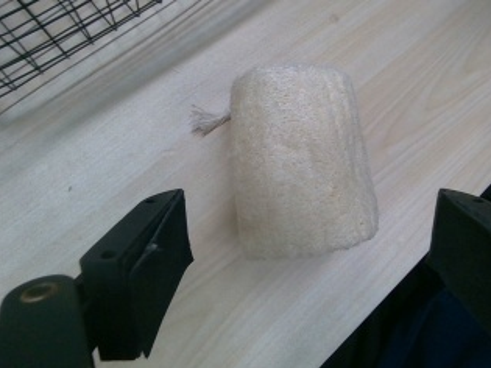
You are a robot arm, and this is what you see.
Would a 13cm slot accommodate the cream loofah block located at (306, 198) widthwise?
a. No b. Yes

b. Yes

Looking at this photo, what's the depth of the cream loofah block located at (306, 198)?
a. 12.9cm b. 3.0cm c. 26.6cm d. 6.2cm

a. 12.9cm

